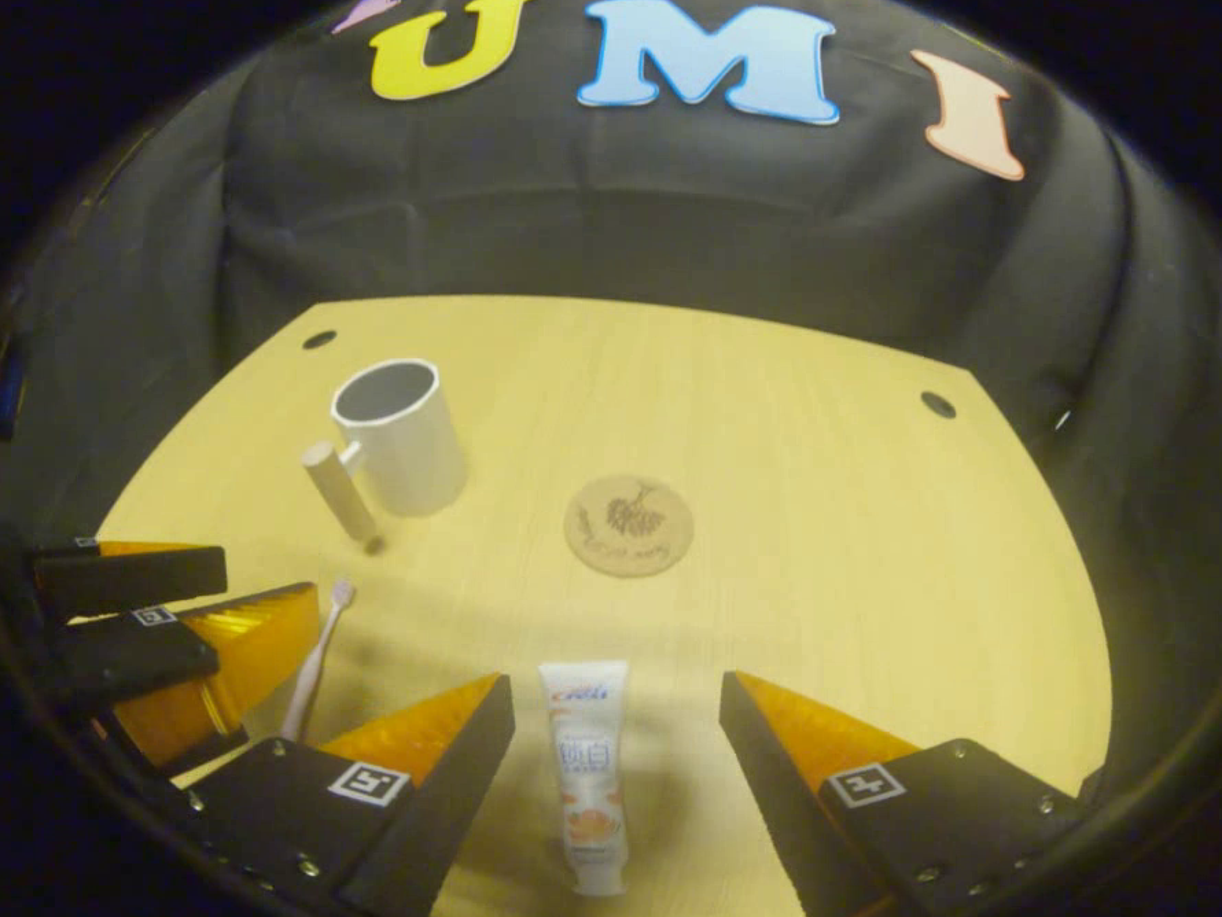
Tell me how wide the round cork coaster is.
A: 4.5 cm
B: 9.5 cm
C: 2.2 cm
B: 9.5 cm
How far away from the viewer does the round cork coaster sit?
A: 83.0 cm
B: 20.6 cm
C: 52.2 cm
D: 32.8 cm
D: 32.8 cm
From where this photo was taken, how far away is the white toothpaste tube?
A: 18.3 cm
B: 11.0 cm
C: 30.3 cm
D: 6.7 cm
A: 18.3 cm
